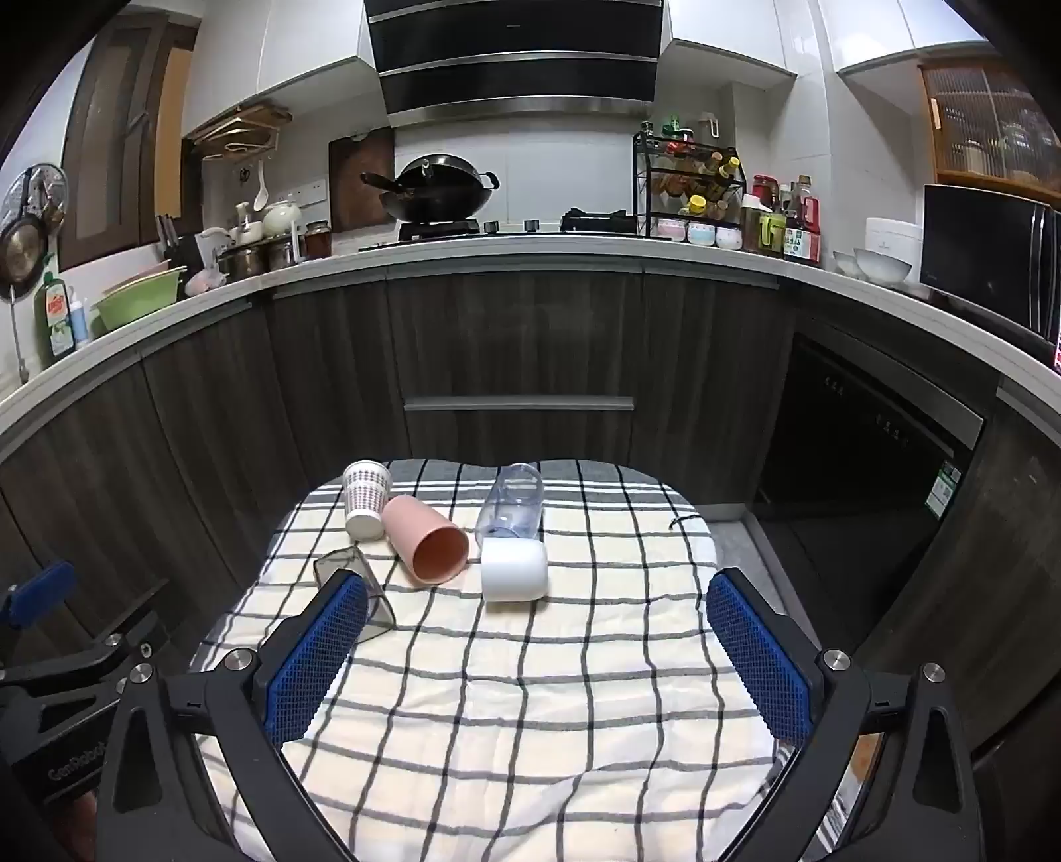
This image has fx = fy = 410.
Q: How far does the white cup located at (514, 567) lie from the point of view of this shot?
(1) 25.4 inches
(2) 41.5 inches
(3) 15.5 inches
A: 3
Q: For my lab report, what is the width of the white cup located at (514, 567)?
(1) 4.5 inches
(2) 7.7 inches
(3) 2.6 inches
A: 3
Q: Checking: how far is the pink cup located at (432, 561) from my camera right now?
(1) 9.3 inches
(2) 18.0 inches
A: 2
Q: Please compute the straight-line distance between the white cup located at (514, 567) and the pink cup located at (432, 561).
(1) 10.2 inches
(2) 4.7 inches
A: 2
